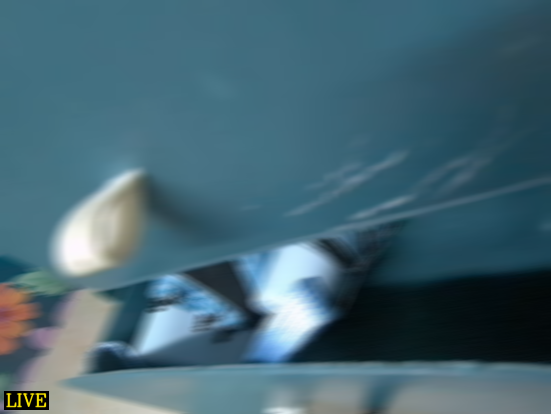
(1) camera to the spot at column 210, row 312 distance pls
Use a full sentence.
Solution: From where the picture was taken, the spot at column 210, row 312 is about 15.8 cm away.
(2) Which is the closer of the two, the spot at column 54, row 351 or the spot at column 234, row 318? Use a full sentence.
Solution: Of the spot at column 54, row 351 and the spot at column 234, row 318, the lower depth value goes to the spot at column 234, row 318.
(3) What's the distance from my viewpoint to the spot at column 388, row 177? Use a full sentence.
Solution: The distance from the camera to the spot at column 388, row 177 comes out to 6.2 cm.
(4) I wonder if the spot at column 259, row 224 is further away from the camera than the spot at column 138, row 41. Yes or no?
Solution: yes
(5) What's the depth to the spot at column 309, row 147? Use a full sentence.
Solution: Along the camera's viewing axis, the spot at column 309, row 147 is 6.1 cm out.
